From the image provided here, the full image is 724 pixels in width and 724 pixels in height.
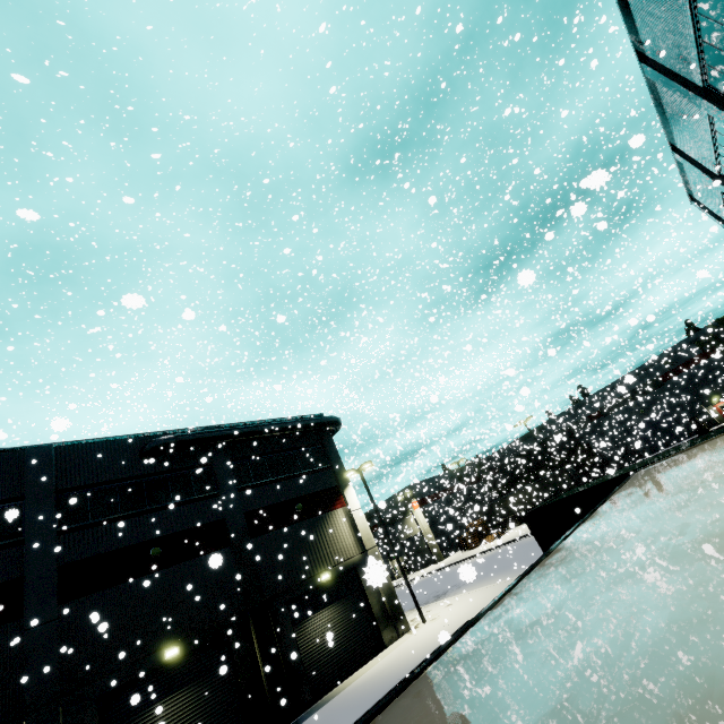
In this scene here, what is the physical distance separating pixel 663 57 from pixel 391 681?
25.2 metres

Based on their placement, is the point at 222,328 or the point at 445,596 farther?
the point at 445,596

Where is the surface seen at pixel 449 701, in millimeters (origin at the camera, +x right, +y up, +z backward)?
(416, -1614, -1719)

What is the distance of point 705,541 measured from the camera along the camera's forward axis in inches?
82.0

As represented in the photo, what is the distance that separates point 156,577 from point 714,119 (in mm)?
29506

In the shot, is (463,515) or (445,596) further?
(463,515)

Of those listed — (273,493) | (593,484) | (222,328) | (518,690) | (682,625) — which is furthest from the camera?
(273,493)

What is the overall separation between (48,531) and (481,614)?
776 inches

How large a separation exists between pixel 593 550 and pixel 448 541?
5702cm

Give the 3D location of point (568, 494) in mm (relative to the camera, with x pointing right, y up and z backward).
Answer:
(7623, -4908, -13367)

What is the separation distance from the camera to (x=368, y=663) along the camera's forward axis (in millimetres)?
19125

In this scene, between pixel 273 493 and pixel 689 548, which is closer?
pixel 689 548

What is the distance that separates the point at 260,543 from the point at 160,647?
593 centimetres

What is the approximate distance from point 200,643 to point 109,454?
9987mm

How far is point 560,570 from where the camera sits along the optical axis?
114 inches

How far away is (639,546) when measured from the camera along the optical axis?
2535 mm

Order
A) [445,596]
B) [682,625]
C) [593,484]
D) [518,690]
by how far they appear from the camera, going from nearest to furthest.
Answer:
[682,625]
[518,690]
[593,484]
[445,596]

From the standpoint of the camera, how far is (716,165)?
54.1 feet

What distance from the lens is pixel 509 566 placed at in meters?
27.0

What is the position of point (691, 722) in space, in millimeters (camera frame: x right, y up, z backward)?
(886, -968, -972)

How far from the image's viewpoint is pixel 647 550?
239cm

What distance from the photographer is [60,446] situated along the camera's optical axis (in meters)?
17.6

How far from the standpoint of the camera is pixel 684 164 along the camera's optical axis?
1884cm
